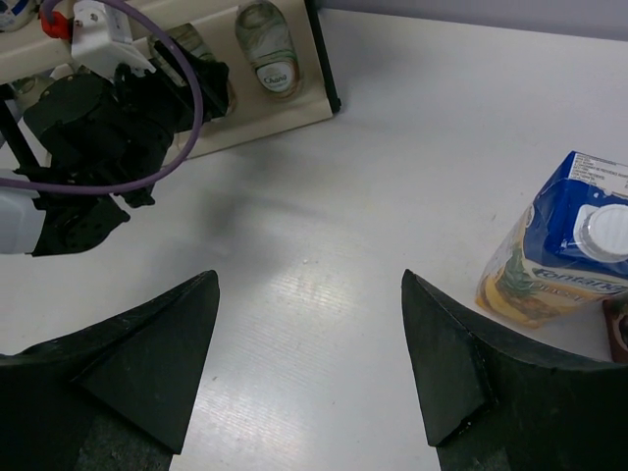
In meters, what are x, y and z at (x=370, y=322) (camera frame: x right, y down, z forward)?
(0.056, 0.103, 0.447)

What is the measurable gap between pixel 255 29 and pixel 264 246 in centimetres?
26.3

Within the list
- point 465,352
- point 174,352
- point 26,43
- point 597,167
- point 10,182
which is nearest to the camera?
point 465,352

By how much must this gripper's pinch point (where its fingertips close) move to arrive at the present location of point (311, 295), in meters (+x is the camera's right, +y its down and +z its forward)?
(-0.007, 0.058, 0.322)

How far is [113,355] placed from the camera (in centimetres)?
7.7

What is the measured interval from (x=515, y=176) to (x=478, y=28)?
24.8 cm

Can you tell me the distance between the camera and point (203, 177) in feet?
1.857

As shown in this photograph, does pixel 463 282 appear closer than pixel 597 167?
No

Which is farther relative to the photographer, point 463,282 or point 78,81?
point 463,282

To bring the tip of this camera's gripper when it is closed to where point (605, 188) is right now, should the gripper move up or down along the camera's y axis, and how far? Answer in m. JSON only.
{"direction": "up", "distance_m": 0.044}

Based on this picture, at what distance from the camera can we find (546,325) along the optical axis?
407mm

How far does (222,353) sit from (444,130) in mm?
405

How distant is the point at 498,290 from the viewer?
348 mm

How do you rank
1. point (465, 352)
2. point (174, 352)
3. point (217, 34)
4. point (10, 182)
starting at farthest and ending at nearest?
point (217, 34) → point (10, 182) → point (174, 352) → point (465, 352)

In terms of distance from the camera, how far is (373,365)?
43.0 cm

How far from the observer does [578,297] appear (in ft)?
0.898

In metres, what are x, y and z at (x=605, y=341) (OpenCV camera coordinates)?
(0.293, 0.112, 0.393)

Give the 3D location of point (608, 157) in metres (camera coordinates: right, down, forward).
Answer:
(0.346, -0.091, 0.458)

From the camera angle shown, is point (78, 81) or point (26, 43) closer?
point (78, 81)

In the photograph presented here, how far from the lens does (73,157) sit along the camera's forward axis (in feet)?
1.069

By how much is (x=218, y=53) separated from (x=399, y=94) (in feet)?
0.837

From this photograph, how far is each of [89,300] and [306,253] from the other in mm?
314

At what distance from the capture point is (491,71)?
53.3 centimetres

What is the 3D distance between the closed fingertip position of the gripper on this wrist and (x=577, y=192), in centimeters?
18.0

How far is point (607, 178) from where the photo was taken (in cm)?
22.5

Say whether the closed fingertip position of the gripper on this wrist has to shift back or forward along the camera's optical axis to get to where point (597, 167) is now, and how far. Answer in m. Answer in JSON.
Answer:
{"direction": "forward", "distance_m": 0.080}

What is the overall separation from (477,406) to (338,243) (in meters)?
0.414
